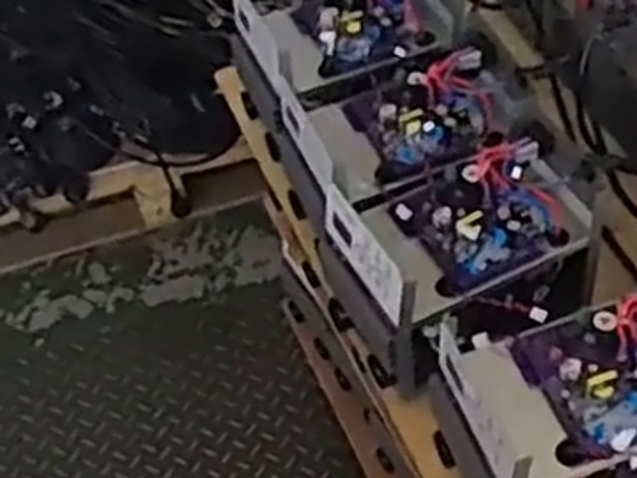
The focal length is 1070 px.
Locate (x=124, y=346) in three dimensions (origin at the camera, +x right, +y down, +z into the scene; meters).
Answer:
(-0.313, 0.176, 1.785)

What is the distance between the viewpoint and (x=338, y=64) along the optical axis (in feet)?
3.982

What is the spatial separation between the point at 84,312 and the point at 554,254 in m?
1.030

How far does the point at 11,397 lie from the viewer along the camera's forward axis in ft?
5.736

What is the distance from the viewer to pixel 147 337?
5.838 feet

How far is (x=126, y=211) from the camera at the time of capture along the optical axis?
1.947 metres

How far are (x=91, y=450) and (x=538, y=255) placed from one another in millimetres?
914

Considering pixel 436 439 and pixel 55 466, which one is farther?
pixel 55 466

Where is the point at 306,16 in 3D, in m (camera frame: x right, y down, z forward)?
(-0.011, -0.248, 1.228)

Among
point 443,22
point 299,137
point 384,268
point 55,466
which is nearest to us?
point 384,268

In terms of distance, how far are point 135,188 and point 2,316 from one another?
30.1cm

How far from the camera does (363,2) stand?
1247 millimetres

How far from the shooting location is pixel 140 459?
64.80 inches

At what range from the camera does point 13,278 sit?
1.887 meters

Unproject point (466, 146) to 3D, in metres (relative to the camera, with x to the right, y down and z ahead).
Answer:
(0.151, -0.095, 1.090)

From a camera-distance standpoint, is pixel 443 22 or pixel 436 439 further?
pixel 443 22

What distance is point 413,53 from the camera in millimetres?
1176

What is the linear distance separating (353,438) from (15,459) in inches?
20.95

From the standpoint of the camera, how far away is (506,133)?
3.596 feet

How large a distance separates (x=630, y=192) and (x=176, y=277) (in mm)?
906

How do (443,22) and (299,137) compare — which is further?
(443,22)

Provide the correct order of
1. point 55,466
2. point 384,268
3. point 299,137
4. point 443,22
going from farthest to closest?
point 55,466 > point 443,22 > point 299,137 > point 384,268

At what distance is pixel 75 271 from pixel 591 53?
3.374ft
